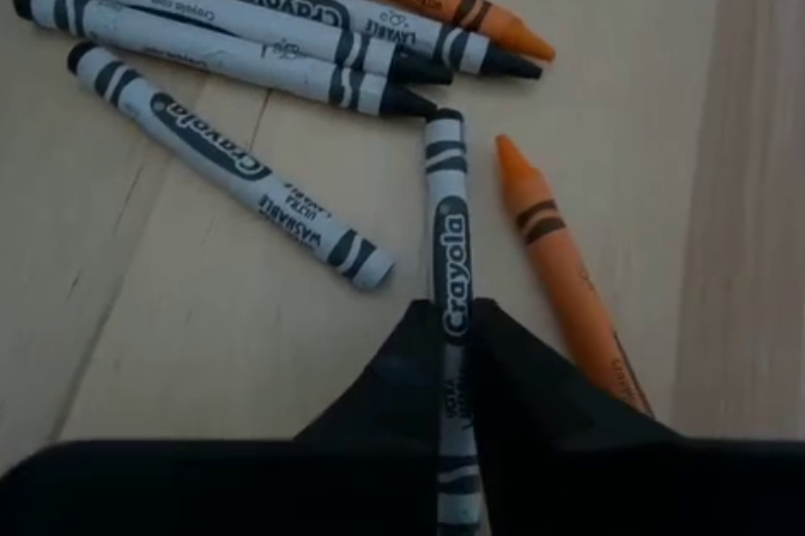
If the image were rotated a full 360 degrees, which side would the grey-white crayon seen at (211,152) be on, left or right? left
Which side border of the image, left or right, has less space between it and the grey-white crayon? left
